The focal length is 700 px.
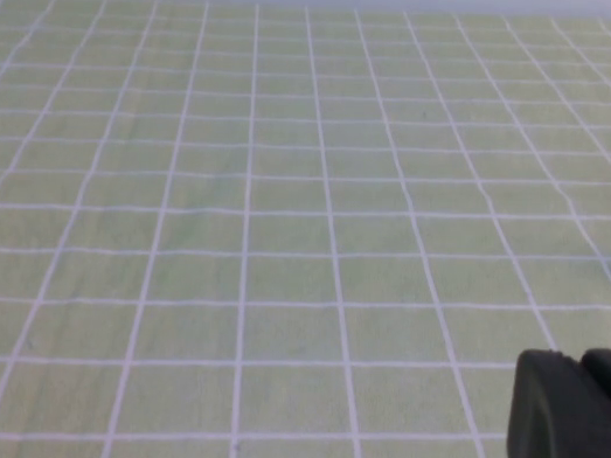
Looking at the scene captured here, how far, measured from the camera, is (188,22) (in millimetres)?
715

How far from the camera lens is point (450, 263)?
15.37 inches

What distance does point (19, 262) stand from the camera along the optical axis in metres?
0.378

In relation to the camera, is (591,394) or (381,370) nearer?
(591,394)

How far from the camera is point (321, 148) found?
0.501 meters

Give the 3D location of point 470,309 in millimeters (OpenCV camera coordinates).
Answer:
(84, 41, 359)

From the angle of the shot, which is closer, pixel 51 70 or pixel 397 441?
pixel 397 441

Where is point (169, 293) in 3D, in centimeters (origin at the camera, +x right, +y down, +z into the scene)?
(-7.0, 3.3, 36.1)

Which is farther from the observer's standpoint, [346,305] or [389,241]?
[389,241]

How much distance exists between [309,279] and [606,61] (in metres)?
0.430

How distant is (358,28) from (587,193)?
342 mm

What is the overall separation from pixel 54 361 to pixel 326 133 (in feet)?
0.897

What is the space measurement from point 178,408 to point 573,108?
416mm

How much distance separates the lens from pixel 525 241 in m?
0.410

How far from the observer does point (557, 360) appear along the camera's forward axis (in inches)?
4.14

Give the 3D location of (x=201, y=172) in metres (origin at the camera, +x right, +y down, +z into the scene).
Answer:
(-0.069, -0.037, 0.467)

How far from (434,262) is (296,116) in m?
0.202

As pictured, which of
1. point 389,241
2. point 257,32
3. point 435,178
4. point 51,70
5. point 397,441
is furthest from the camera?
point 257,32

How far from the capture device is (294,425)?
29.3 centimetres

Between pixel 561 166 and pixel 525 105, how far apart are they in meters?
0.100

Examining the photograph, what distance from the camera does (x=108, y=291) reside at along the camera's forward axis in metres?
0.361

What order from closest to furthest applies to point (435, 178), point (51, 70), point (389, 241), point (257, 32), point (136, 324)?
1. point (136, 324)
2. point (389, 241)
3. point (435, 178)
4. point (51, 70)
5. point (257, 32)

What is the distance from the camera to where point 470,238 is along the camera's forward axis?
16.16 inches
